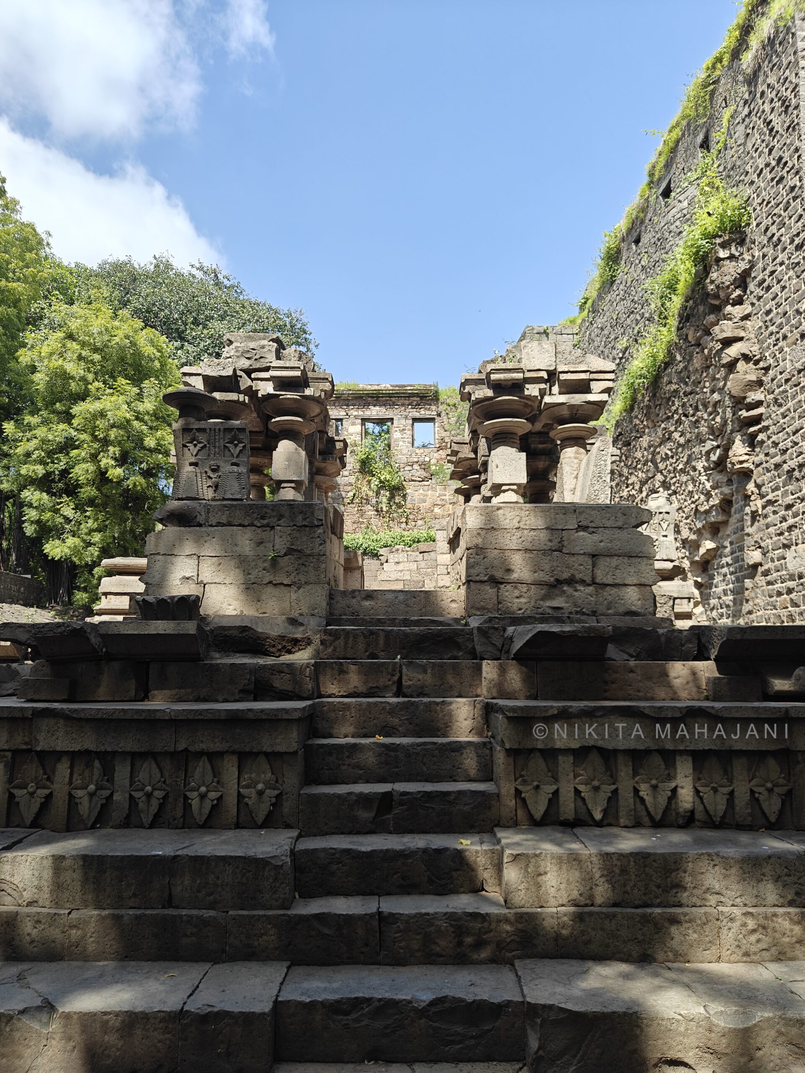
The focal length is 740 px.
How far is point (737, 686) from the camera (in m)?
4.342
